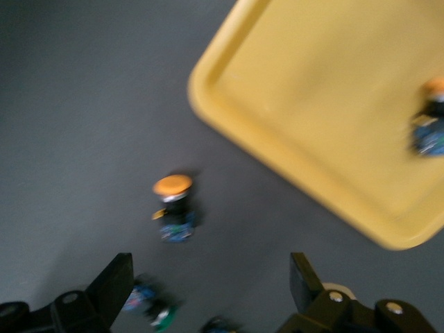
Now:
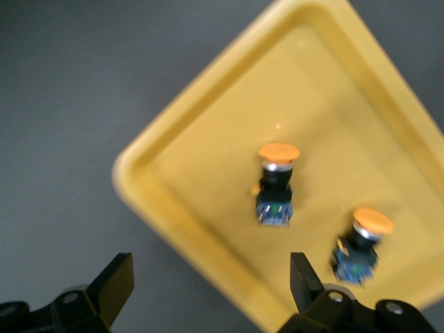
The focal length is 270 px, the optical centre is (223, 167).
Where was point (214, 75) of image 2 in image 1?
out of view
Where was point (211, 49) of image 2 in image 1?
out of view
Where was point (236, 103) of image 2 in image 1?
out of view
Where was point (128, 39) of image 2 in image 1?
out of view
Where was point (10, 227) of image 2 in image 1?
[81, 196]
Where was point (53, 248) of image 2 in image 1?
[127, 207]
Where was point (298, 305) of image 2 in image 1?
on the gripper
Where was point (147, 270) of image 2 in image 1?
[226, 206]
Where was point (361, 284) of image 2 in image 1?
out of view
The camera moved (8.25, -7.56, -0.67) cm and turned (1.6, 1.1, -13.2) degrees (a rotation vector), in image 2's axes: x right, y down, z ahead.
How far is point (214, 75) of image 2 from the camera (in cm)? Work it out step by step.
Match in image 1: out of view, so can't triangulate
Estimated depth ≈ 24.3 cm
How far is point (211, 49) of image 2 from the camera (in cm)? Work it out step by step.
Match in image 1: out of view, so can't triangulate
Estimated depth ≈ 26.1 cm
